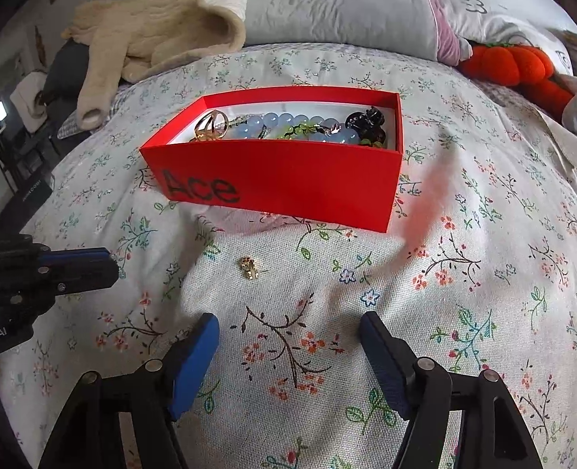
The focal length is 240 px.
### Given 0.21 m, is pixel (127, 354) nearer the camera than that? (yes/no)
yes

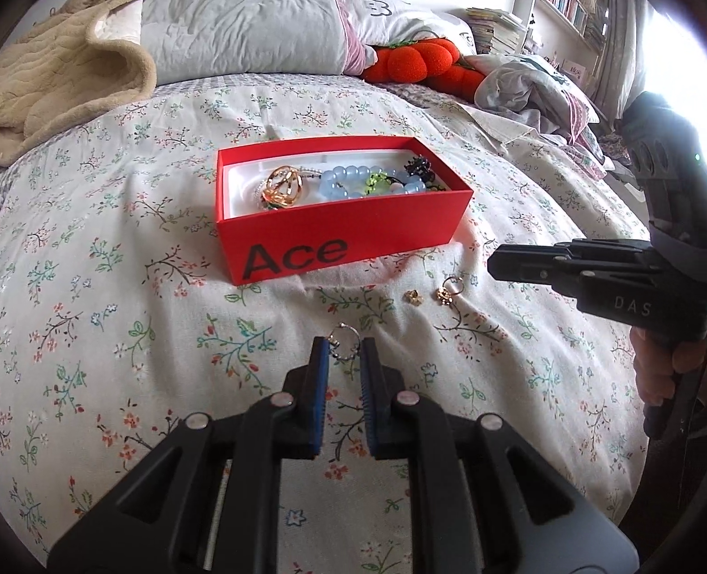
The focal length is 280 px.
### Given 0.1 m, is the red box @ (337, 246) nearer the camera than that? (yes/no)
no

